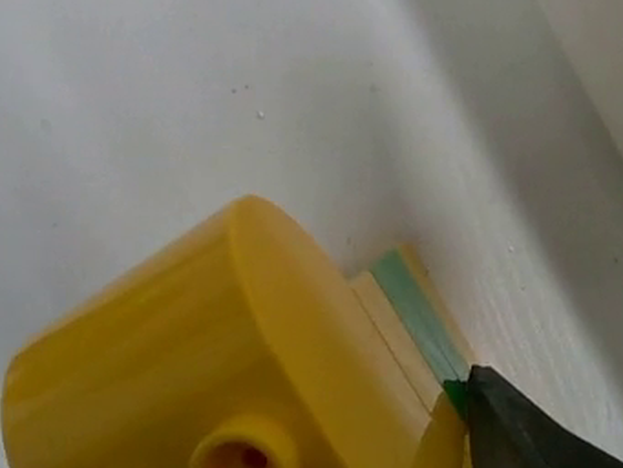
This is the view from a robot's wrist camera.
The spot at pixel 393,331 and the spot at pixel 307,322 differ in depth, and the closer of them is the spot at pixel 307,322.
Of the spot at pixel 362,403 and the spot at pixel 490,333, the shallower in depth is the spot at pixel 362,403.
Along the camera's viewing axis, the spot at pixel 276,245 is 9.6 cm out.
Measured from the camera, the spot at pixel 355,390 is 9.0 cm away.
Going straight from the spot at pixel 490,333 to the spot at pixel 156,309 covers 11.2 cm.
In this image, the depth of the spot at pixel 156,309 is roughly 7.9 cm.
